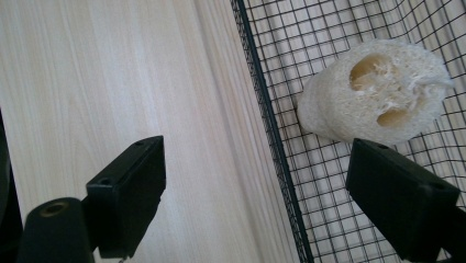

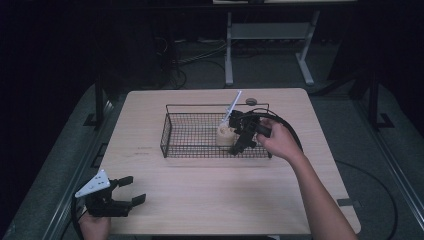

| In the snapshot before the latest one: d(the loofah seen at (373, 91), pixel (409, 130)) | 0.03 m |
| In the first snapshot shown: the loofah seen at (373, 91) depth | 0.14 m |
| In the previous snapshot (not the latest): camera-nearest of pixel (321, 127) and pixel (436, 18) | Pixel (321, 127) |
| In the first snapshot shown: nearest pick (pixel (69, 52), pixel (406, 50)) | Pixel (406, 50) |
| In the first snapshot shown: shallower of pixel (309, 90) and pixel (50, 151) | Pixel (309, 90) |
